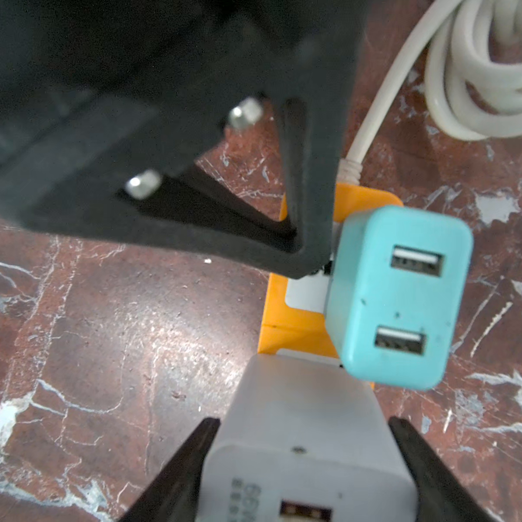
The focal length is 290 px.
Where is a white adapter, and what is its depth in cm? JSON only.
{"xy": [305, 457], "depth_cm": 6.6}
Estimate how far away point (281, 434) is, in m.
0.071
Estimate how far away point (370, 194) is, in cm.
11.2
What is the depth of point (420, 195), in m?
0.142
